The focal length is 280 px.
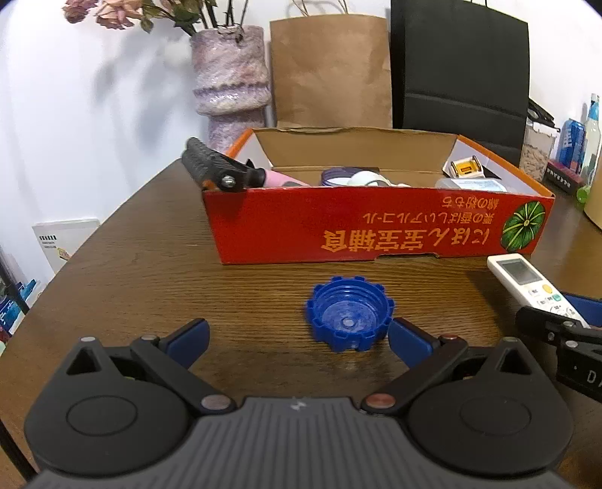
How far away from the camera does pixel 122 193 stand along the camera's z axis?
0.62 meters

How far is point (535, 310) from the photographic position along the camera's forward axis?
127mm

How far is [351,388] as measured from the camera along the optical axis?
0.14 meters

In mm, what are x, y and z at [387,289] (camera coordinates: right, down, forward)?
(65, 28, 202)

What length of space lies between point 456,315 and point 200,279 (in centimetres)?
20.0

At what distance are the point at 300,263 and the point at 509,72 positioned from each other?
47.9 cm

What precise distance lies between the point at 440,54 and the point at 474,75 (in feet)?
0.23

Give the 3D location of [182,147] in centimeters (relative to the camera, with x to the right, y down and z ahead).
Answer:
(-25.5, -22.5, 54.4)

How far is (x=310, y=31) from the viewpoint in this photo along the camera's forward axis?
1.185 feet

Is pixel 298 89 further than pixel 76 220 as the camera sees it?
No

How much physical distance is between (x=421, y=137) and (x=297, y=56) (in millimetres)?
245

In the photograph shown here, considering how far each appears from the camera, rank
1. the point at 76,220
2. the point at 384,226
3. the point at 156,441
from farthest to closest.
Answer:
the point at 76,220 → the point at 384,226 → the point at 156,441

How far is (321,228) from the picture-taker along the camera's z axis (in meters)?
0.21

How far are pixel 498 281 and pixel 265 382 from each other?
20.5 cm

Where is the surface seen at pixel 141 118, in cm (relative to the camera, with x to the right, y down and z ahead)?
(-35.3, -29.6, 50.3)

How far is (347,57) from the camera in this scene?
0.37 metres

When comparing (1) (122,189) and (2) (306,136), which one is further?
(1) (122,189)

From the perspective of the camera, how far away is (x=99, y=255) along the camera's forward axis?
0.25m

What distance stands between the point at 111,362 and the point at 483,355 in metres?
0.12

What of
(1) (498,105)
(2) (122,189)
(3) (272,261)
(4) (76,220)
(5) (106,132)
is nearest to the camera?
(3) (272,261)

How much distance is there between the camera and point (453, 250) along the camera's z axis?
222 mm

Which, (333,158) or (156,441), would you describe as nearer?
(156,441)

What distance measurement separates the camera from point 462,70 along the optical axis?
0.32 meters
